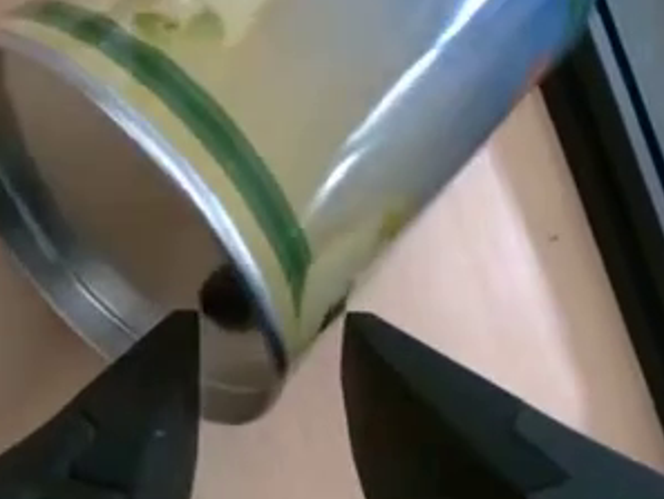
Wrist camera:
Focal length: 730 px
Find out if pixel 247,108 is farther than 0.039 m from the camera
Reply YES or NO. YES
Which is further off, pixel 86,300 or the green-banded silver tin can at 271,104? Pixel 86,300
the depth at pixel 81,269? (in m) 0.125 m
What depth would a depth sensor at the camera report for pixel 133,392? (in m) 0.075 m
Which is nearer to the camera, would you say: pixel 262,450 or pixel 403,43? Pixel 403,43
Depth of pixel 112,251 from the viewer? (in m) 0.126 m
